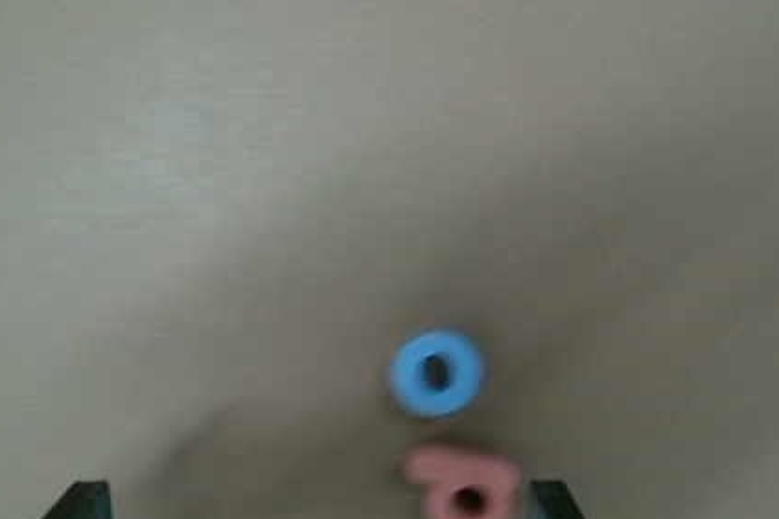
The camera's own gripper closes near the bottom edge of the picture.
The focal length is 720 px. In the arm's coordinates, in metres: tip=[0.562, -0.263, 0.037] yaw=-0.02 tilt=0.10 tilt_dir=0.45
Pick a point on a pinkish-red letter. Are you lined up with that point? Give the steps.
Pinkish-red letter: pixel (463, 492)
Where the gripper would land: (318, 430)
Error right in the picture ≈ 0.042 m
Error up in the picture ≈ -0.021 m
Picture right, in the arm's axes = (cos(yaw), sin(yaw)) = (cos(-0.02), sin(-0.02)) = (1.000, -0.020)
Picture up, in the arm's axes = (-sin(yaw), cos(yaw)) = (0.020, 1.000)
Move = error right * picture right + error up * picture up = 0.042 * (1.000, -0.020) + (-0.021) * (0.020, 1.000) = (0.042, -0.022) m
Goal = tip + move = (0.562, -0.263) + (0.042, -0.022) = (0.604, -0.285) m
Length of the move = sqrt(0.042^2 + (-0.022)^2) = 0.047 m
Lined up (within 0.02 m)? 0.047 >= 0.02, so no
